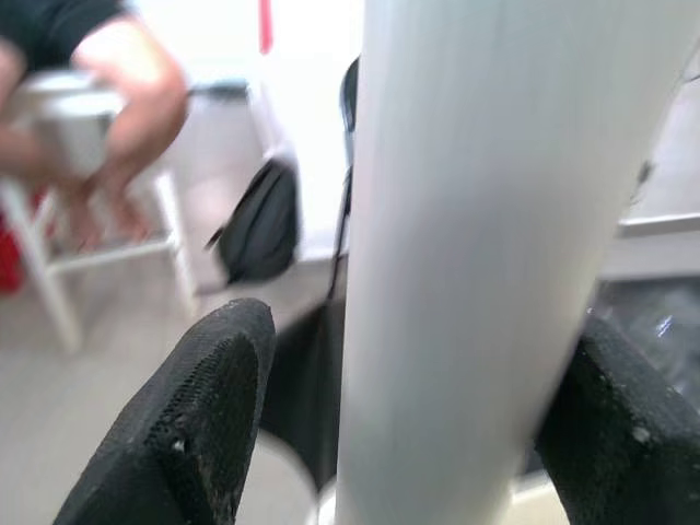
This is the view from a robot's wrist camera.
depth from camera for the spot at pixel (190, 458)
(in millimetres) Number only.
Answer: 59
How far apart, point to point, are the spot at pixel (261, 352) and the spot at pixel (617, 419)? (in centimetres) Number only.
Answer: 6.0
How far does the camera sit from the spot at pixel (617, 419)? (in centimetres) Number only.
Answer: 6.1
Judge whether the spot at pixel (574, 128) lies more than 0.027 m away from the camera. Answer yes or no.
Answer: Yes.
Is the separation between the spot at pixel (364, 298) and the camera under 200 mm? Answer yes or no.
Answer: Yes.
